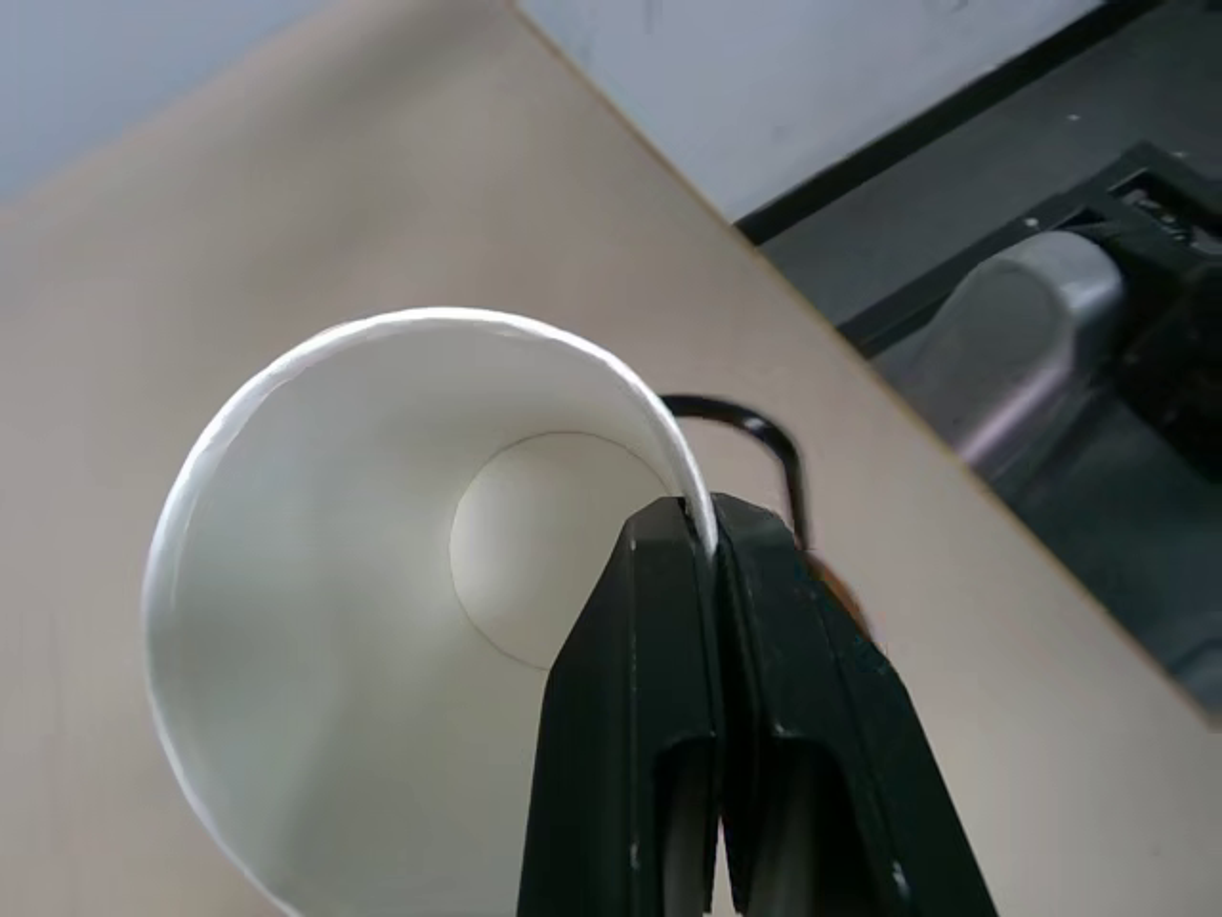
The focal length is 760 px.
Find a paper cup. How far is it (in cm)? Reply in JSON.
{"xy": [392, 520], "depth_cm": 13.9}
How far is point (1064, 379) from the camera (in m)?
0.401
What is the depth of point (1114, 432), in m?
0.428
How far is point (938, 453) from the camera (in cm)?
29.6
